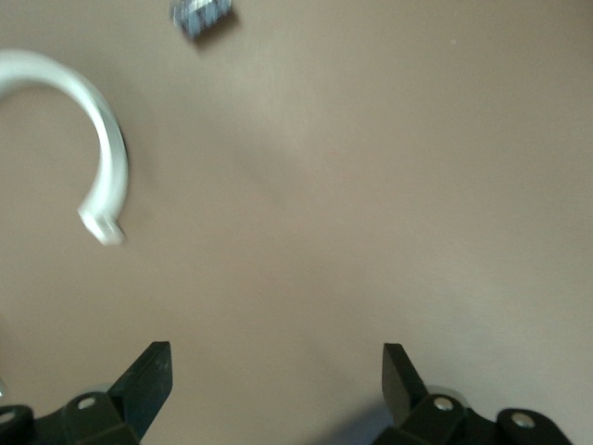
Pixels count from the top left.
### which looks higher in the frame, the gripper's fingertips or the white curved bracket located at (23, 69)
In the frame, the white curved bracket located at (23, 69) appears higher than the gripper's fingertips.

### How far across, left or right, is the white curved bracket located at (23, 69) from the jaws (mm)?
Best guess: 230 mm to the left.

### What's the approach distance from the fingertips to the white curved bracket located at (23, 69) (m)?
Around 0.162 m to go.

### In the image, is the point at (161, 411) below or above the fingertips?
The point at (161, 411) appears below the fingertips in the image.

